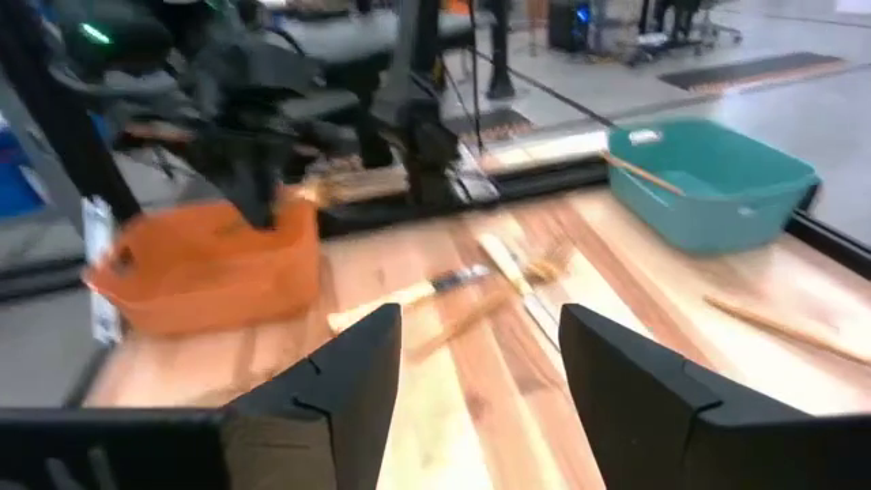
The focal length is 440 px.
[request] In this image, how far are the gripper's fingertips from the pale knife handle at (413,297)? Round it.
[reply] The gap is 14in.
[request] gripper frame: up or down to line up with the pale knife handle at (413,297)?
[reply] Go down.
